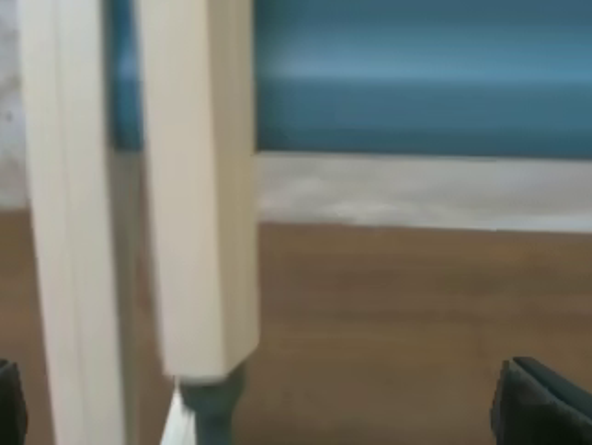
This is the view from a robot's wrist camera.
How far are the fingers' ends from the white stand leg located at (83, 186) in cm? -> around 7.6 centimeters
